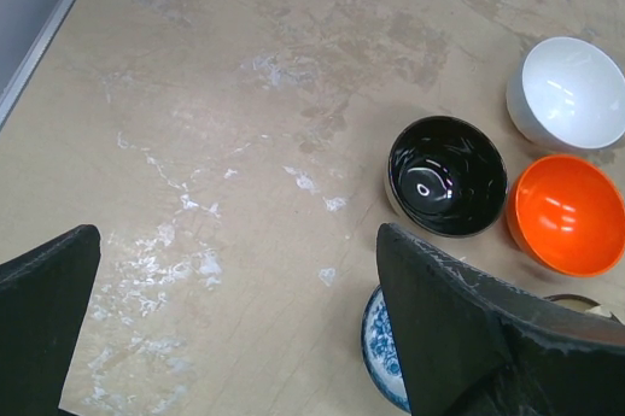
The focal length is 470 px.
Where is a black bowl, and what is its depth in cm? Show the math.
Position in the image: (445, 179)
Endpoints: (440, 233), (454, 119)
Apparent span = √((454 − 440)² + (233 − 119)²) = 115 px
Real span ≈ 10.7 cm
Depth = focal length × real span / apparent span = 470 × 10.7 / 115 = 43.7 cm
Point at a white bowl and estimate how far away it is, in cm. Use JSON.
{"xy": [568, 98], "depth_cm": 48.8}
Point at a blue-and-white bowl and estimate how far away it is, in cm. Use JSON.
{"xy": [379, 350], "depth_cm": 40.9}
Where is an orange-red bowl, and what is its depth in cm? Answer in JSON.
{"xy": [566, 212], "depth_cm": 45.6}
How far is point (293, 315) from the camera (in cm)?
42.4
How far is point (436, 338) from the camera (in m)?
0.099
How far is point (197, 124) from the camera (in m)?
0.463
